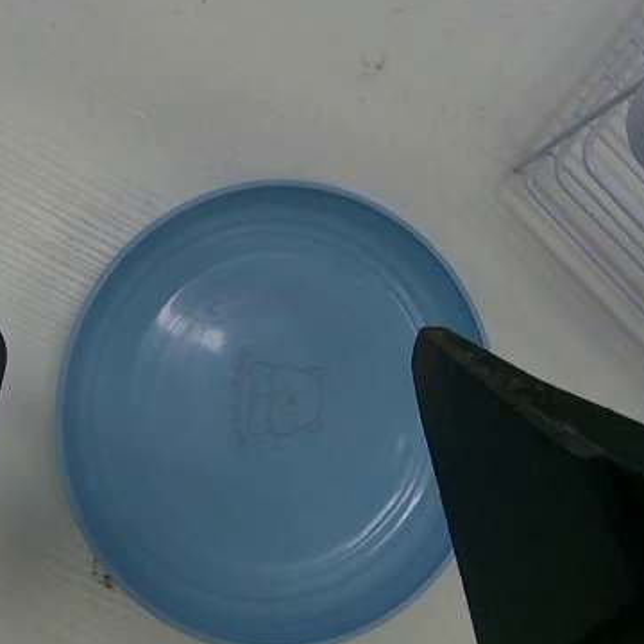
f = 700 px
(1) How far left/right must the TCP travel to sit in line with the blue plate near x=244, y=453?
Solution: right by 1.0 centimetres
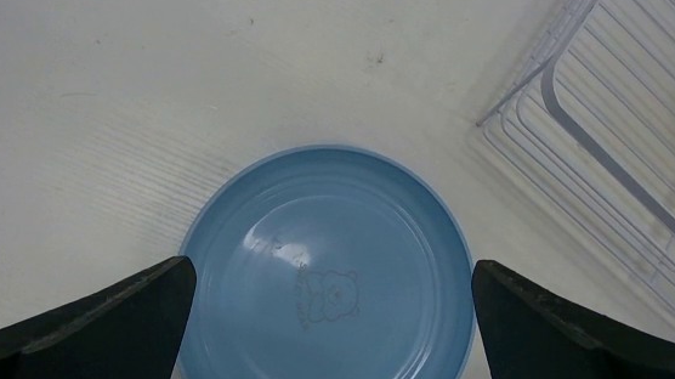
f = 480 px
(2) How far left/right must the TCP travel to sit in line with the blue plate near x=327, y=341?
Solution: left by 1.0 centimetres
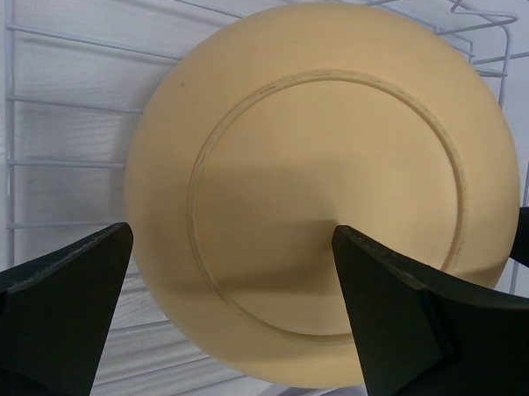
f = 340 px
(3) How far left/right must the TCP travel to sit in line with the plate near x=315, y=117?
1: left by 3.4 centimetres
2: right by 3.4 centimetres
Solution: 2
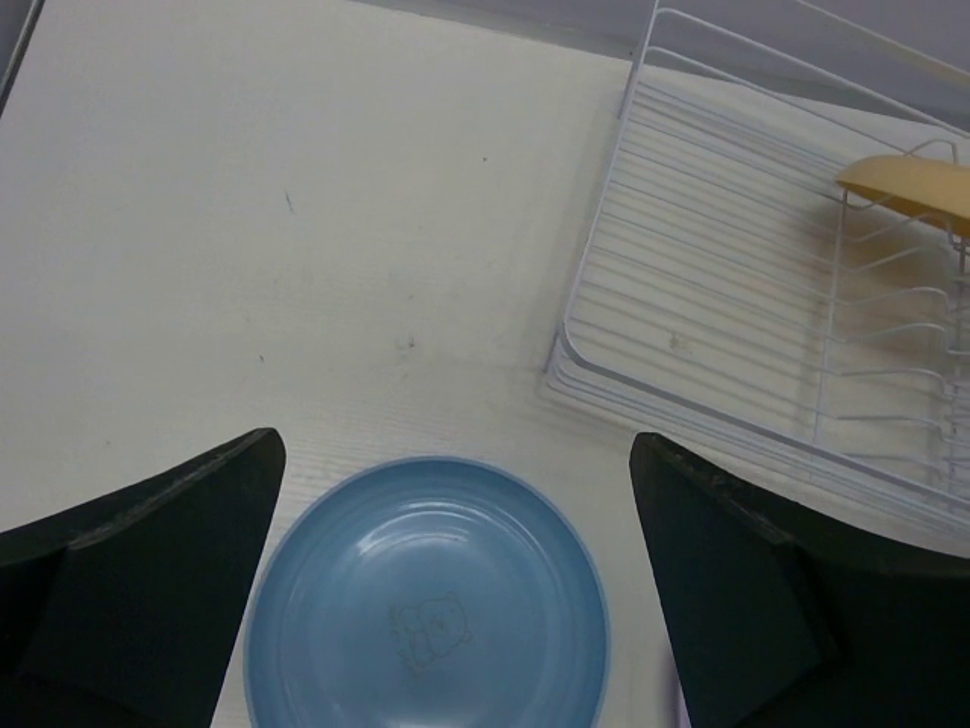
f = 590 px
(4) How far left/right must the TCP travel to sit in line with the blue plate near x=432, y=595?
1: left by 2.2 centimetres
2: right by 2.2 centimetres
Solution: 1
